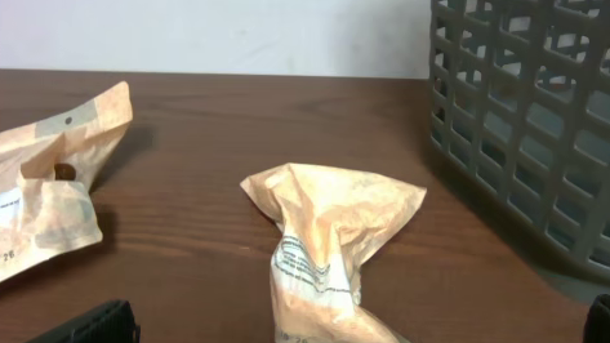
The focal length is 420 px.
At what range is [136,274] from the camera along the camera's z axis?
0.997 feet

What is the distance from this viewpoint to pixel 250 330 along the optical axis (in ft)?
0.862

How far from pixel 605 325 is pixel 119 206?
1.187ft

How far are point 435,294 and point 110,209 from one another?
0.271 metres

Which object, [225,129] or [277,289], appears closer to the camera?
[277,289]

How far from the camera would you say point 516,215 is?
0.289 metres

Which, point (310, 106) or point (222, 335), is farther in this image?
point (310, 106)

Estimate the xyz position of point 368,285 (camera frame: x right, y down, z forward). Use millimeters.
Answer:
(44, 80, 289)

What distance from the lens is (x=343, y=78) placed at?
1.959 ft

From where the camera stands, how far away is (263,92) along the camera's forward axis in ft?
1.824

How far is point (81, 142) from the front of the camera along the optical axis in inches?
14.14

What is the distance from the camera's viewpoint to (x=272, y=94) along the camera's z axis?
21.73 inches

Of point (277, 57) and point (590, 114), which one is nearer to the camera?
point (590, 114)

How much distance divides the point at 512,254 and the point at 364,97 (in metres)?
0.295

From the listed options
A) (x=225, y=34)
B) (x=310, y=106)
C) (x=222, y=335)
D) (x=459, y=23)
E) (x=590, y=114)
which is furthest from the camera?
(x=225, y=34)

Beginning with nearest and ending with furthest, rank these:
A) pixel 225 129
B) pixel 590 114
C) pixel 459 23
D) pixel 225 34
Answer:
pixel 590 114 → pixel 459 23 → pixel 225 129 → pixel 225 34

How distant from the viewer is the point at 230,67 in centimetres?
60.6

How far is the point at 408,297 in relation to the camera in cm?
28.0

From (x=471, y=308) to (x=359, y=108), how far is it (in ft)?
0.987

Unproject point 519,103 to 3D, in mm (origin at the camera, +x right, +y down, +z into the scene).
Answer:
(134, -42, 253)

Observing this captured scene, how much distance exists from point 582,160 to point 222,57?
48.7 centimetres

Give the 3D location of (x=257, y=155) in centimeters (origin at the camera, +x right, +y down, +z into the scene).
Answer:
(-4.7, -1.6, 43.0)

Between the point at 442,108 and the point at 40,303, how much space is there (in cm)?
32.4
